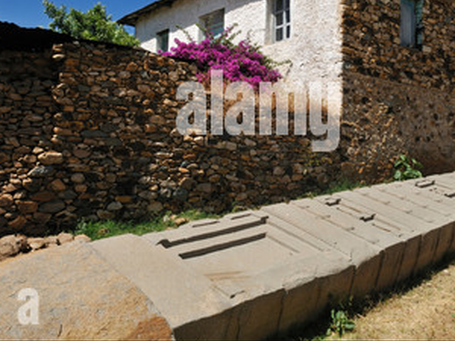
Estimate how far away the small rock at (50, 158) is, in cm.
447.7
